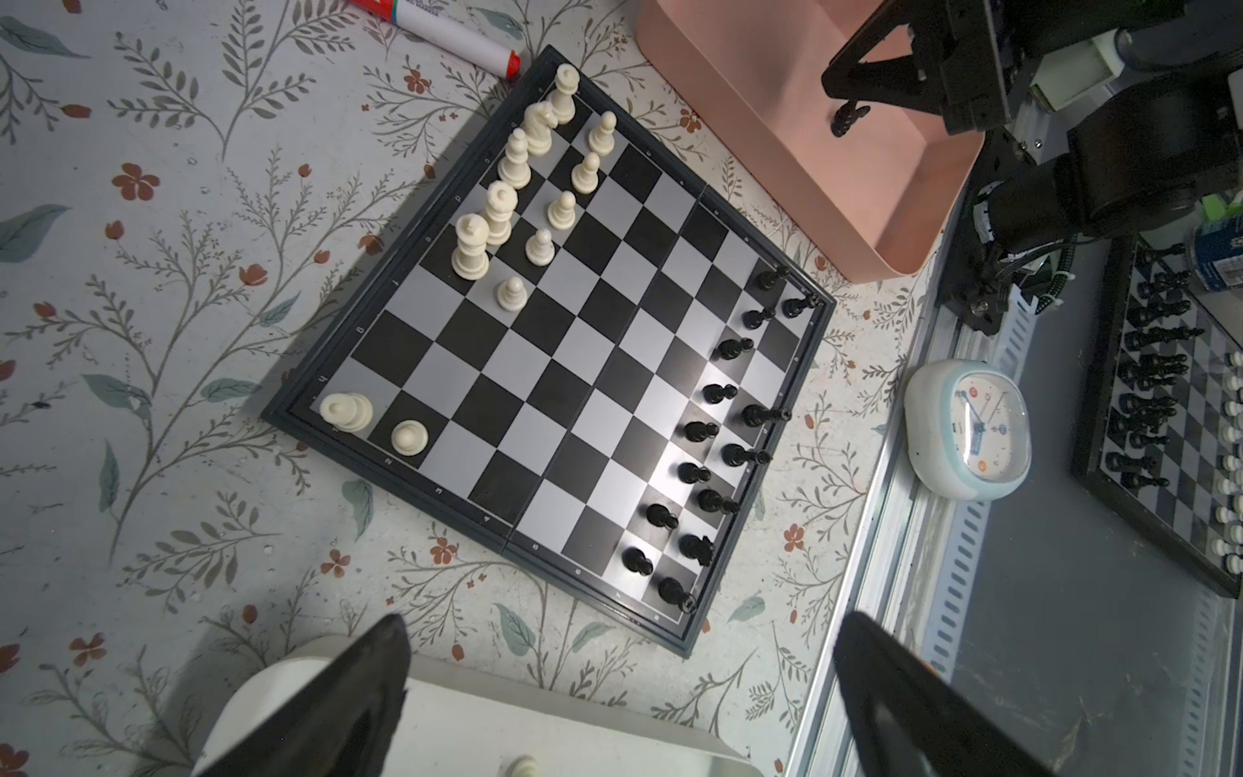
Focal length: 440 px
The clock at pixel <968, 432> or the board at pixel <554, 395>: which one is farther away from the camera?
clock

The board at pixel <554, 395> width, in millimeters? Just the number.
248

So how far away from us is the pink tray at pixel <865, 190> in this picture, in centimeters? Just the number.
36.7

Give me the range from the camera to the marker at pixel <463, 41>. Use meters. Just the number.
0.254

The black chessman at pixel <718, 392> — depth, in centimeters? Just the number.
26.6

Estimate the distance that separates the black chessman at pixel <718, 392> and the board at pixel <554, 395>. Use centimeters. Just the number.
9.9

